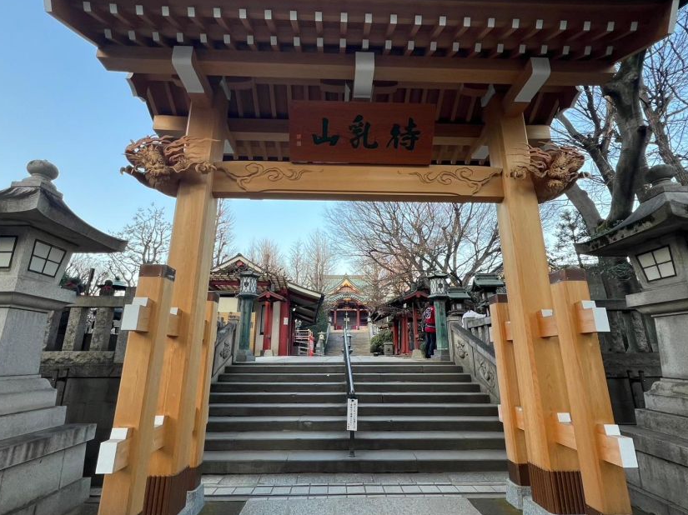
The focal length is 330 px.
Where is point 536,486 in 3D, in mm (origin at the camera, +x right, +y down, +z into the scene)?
(1603, 1906, 2684)

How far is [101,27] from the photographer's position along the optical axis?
2785 millimetres

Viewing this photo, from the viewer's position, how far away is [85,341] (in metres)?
4.53

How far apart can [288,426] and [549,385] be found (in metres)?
4.02

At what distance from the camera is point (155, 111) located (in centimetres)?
359

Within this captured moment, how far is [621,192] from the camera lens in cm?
698

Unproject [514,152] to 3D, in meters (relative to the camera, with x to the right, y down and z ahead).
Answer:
(1.70, -1.05, 3.23)

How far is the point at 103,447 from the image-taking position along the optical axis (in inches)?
75.6

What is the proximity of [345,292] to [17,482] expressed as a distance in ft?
101

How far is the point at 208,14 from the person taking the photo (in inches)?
103

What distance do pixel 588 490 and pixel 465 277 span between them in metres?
14.4

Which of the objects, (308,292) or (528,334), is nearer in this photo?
(528,334)

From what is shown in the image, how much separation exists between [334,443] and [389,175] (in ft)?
13.0

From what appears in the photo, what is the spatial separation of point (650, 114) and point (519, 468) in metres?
8.63

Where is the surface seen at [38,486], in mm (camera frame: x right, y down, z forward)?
(-2520, 1892, 2691)

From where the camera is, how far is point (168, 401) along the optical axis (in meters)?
2.64

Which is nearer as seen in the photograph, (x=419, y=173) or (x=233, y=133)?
(x=419, y=173)

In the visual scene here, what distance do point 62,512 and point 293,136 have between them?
13.2ft

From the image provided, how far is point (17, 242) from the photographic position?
3.03 metres

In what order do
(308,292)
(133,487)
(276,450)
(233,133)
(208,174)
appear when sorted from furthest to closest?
(308,292) > (276,450) > (233,133) > (208,174) > (133,487)

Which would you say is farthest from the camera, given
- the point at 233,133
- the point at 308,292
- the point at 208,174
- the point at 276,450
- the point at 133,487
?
the point at 308,292

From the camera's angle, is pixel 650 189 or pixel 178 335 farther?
pixel 650 189

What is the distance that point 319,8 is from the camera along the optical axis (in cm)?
258
